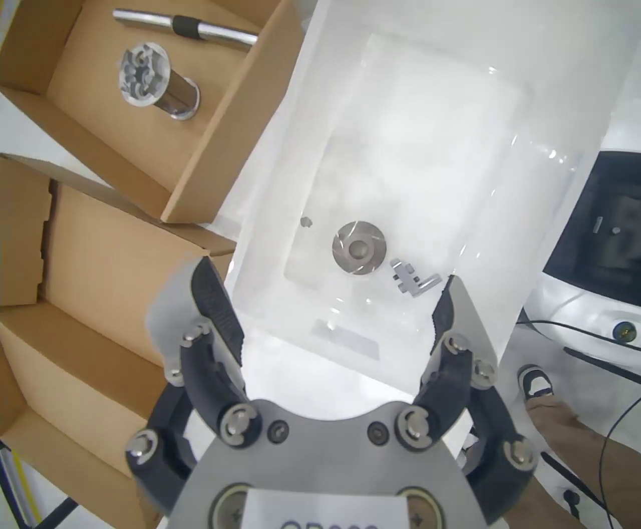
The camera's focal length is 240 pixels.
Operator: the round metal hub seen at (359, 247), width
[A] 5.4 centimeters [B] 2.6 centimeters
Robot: A
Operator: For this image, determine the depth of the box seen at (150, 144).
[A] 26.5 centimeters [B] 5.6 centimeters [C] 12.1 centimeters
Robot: A
